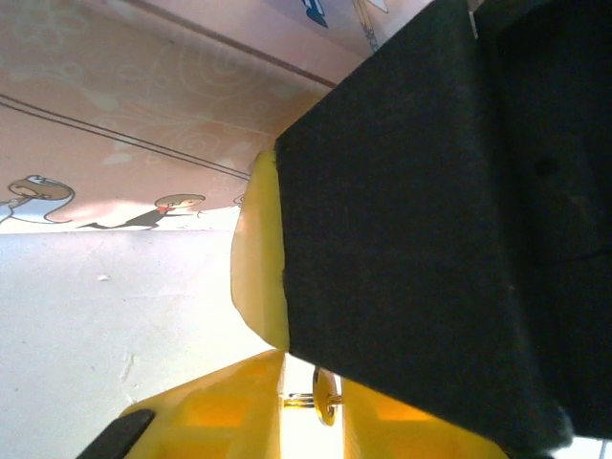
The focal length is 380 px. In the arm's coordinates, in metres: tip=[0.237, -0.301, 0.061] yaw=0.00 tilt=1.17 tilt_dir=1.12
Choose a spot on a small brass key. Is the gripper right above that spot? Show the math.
Small brass key: pixel (323, 396)
Going straight down, the gripper lands at: (312, 368)
Error right in the image ≈ -0.001 m
Error up in the image ≈ -0.007 m
Image right, in the arm's axes = (cos(yaw), sin(yaw)) = (cos(0.00), sin(0.00)) = (1.000, 0.000)
Image up, in the arm's axes = (-sin(yaw), cos(yaw)) = (0.000, 1.000)
Move = error right × image right + error up × image up = -0.001 × (1.000, 0.000) + (-0.007) × (0.000, 1.000) = (-0.001, -0.007) m
Target = tip + move = (0.237, -0.301) + (-0.001, -0.007) = (0.236, -0.308) m
Distance to move = √((-0.001)² + (-0.007)²) = 0.007 m
Lined up (within 0.02 m)? 0.007 < 0.02, so yes
